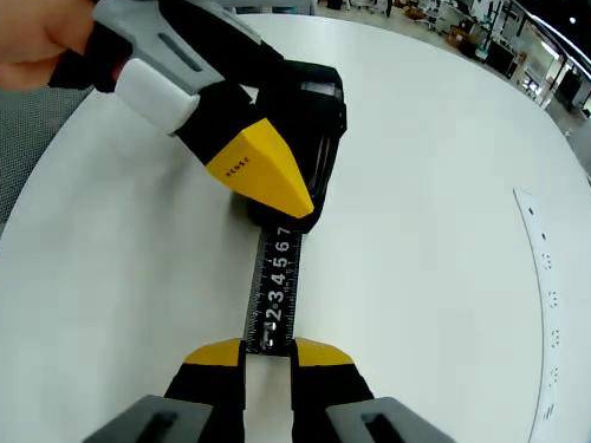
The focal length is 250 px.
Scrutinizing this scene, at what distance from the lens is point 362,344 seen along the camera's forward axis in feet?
0.427

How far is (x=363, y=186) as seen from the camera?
184mm

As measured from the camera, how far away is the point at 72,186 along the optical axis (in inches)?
6.39

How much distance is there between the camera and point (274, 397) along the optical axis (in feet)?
0.367

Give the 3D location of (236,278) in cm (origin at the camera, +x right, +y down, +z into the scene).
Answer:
(-3.4, 3.4, 14.3)

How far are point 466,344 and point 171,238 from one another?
21.8 centimetres

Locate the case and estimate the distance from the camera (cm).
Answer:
(309, 119), 10.6 cm

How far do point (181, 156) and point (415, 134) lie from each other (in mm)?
223

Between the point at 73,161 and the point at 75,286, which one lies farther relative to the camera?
the point at 73,161

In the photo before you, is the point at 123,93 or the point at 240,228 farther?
the point at 240,228

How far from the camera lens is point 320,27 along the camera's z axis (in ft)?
1.199

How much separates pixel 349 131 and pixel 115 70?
7.51 inches

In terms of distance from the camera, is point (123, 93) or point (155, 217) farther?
point (155, 217)

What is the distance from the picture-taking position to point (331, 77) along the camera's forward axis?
0.110 metres

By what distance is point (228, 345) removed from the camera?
93 mm

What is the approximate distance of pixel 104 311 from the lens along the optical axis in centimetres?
12.0

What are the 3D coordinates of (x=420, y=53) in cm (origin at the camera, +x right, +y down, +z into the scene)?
(25.3, -32.4, 36.3)

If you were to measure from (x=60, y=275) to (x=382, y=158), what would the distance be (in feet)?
0.917
